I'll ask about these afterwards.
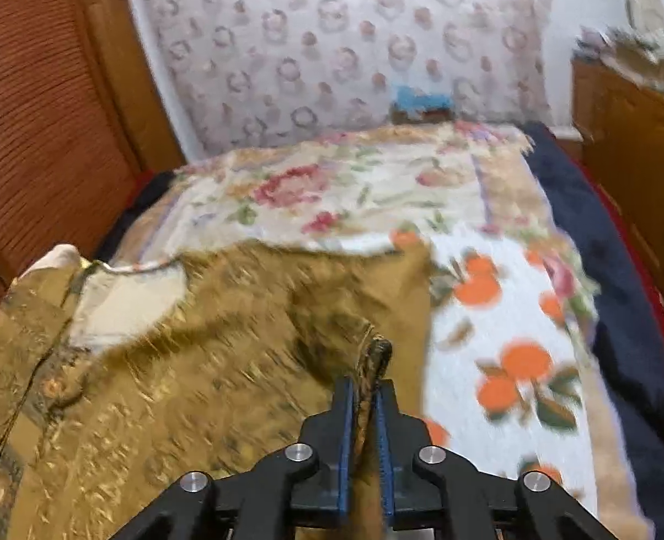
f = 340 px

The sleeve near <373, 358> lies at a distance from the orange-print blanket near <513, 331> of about nine centimetres.
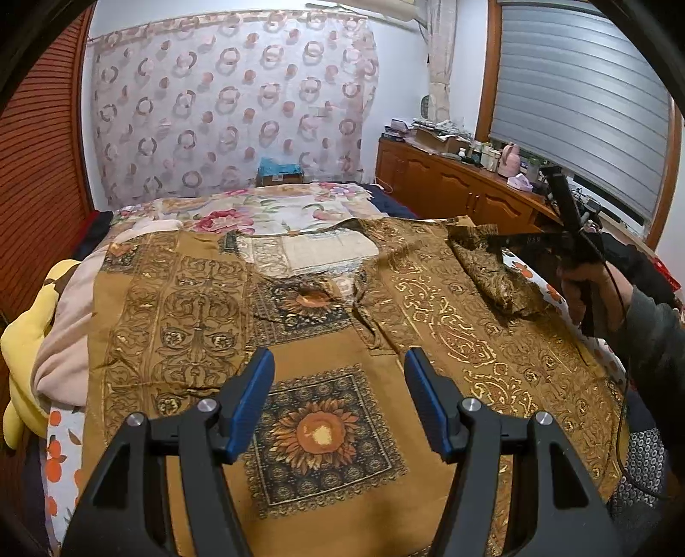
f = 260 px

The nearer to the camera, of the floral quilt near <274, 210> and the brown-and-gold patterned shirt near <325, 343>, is the brown-and-gold patterned shirt.
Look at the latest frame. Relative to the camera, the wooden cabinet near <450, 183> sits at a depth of one hundred fifty-one centimetres.
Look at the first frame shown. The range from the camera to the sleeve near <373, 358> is twelve centimetres.
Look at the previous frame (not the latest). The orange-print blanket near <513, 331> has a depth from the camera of sixteen centimetres.
